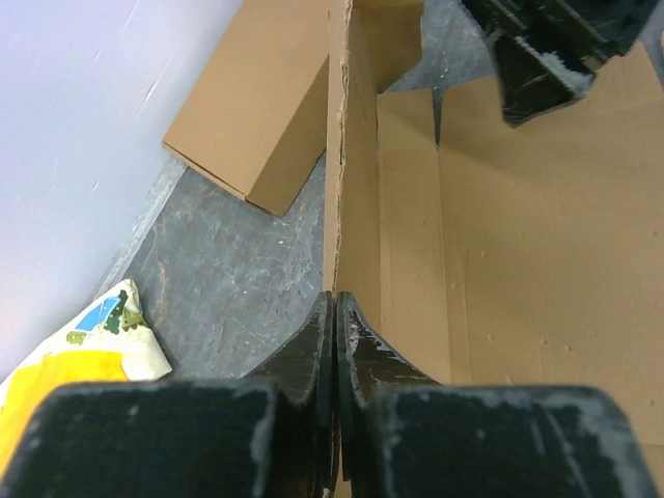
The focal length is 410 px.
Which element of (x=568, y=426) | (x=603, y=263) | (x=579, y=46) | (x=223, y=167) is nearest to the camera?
(x=568, y=426)

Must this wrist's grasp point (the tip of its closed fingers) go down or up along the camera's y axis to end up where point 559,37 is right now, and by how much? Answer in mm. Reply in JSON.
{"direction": "up", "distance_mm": 136}

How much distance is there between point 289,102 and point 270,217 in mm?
133

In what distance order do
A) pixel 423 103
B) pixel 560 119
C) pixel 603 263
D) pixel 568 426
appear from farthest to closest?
pixel 423 103
pixel 560 119
pixel 603 263
pixel 568 426

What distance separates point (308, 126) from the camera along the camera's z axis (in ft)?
1.41

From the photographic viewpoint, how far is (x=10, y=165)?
0.44m

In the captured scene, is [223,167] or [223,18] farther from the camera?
[223,18]

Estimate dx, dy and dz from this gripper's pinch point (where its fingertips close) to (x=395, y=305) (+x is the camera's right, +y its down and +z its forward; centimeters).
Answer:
(5.4, 3.2, 21.5)

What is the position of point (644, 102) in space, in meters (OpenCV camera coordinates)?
(0.237, -0.113, 0.309)

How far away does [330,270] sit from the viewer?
149mm

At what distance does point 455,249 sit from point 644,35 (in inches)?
9.01

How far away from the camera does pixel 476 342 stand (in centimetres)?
33.4

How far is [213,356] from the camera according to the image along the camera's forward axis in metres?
0.47

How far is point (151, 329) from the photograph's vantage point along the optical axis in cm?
53.5

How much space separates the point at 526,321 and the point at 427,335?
8.0cm

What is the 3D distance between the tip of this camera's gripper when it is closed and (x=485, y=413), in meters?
0.12

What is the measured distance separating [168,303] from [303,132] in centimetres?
28.8

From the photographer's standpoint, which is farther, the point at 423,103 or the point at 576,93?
the point at 423,103

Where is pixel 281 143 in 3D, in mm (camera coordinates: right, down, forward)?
(-59, -108, 419)

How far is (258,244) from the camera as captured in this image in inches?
18.85

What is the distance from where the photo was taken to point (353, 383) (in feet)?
0.24

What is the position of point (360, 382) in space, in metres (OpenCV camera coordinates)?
(0.004, 0.024, 0.072)

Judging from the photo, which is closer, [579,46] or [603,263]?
[579,46]

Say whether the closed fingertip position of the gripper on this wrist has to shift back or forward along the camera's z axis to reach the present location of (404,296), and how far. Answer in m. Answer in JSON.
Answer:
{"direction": "forward", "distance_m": 0.214}

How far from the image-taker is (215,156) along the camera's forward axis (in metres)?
0.46

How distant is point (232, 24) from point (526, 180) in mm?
400

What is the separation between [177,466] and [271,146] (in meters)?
0.41
